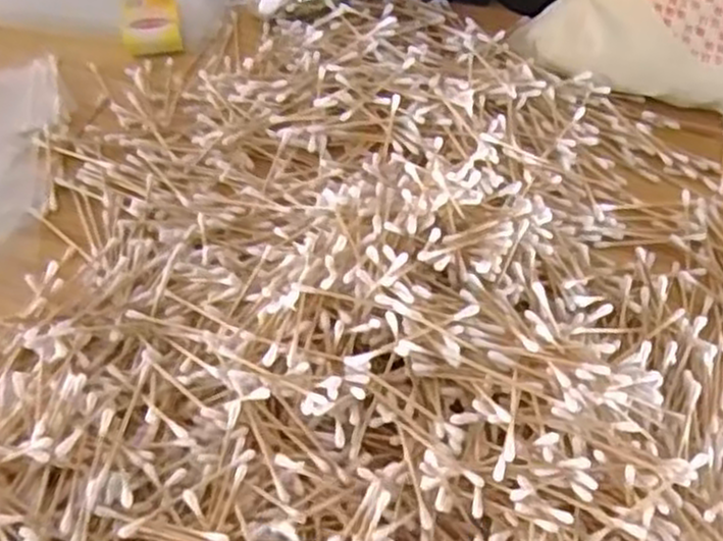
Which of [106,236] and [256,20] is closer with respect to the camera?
[106,236]

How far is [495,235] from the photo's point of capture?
18.73 inches

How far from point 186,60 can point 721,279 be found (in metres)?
0.418

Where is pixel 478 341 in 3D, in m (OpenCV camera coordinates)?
(0.063, 0.038, 0.433)

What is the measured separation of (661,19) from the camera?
0.528 metres

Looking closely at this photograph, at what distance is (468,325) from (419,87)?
0.697ft

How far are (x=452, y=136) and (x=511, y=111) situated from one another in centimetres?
5.2

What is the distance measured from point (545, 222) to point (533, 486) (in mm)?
176

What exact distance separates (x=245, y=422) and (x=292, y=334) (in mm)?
52

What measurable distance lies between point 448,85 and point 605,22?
0.121m

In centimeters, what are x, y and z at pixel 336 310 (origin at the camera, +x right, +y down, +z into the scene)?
(-1.4, 2.2, 45.2)

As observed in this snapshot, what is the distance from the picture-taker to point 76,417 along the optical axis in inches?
17.38

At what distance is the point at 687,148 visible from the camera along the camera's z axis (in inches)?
22.71

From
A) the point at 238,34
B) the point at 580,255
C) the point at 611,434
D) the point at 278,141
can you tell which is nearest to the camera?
the point at 611,434

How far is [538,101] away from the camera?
0.572m

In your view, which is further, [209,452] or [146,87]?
[146,87]

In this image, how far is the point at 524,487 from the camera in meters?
0.397

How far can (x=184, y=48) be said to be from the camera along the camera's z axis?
62.2 centimetres

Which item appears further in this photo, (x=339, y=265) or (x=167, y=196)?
(x=167, y=196)

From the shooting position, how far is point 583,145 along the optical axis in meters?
0.551

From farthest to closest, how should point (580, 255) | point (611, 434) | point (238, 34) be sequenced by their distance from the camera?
point (238, 34), point (580, 255), point (611, 434)

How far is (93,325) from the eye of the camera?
0.482m

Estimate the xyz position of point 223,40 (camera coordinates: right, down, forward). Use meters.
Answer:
(-0.109, -0.183, 0.632)
